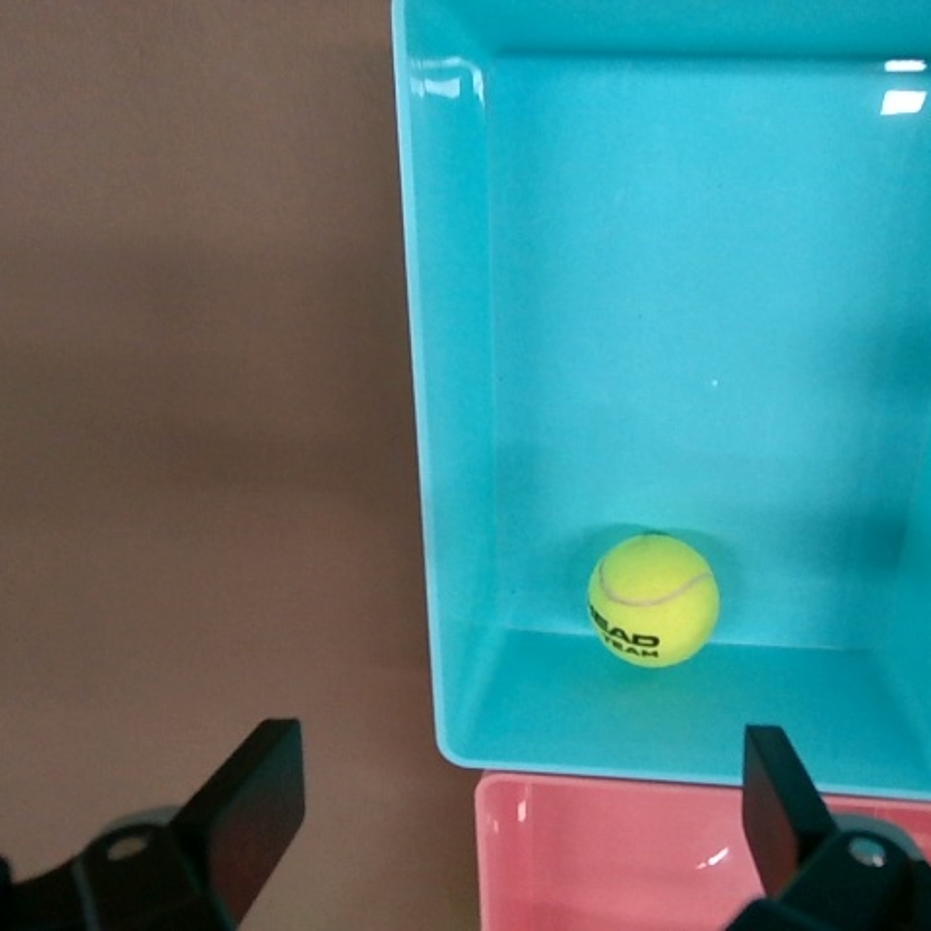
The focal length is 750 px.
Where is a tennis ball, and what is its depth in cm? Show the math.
Location: (652, 600)
Endpoints: (654, 534), (654, 668)
Apparent span = 668 − 534 = 134 px
Actual span ≈ 6.6 cm
Distance = focal length × actual span / apparent span = 750 × 6.6 / 134 = 36.9 cm
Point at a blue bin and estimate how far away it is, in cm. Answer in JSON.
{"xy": [421, 388], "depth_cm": 28.7}
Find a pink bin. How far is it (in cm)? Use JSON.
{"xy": [538, 854], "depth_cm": 49.9}
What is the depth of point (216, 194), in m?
0.358
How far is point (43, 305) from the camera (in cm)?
38.6
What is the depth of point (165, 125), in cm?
34.8
